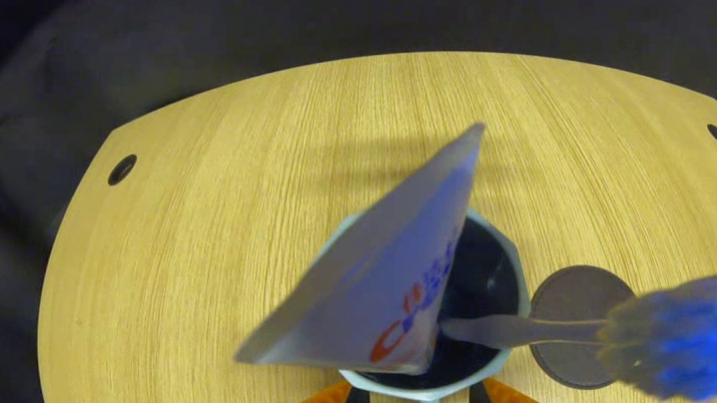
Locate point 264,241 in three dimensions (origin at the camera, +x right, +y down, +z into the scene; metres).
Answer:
(-0.088, 0.039, 0.284)

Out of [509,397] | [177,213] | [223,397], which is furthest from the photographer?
[177,213]

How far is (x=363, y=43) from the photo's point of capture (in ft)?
1.339

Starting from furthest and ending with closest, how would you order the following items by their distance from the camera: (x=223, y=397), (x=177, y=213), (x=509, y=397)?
(x=177, y=213) > (x=223, y=397) > (x=509, y=397)

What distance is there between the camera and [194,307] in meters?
0.260

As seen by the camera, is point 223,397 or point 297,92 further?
point 297,92

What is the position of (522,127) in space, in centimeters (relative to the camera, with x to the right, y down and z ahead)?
(17.6, -10.3, 31.7)

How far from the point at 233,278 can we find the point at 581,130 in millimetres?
413

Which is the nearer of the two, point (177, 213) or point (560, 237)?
point (560, 237)

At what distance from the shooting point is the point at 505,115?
1.090 ft

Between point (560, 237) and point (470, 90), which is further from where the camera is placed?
point (470, 90)

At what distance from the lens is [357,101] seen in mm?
384

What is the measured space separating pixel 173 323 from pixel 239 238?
11.8cm

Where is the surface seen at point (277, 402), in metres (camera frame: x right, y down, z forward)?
(-0.072, 0.169, 0.195)

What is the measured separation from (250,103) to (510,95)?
0.350 meters

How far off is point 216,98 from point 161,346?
411 millimetres

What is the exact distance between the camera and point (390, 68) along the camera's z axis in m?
0.413

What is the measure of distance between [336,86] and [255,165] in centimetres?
16.4

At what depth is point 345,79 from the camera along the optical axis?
16.33 inches

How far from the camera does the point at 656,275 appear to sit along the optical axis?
188 mm

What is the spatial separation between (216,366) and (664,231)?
454mm

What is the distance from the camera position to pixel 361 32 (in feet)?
1.263

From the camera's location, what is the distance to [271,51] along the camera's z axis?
41.3 cm
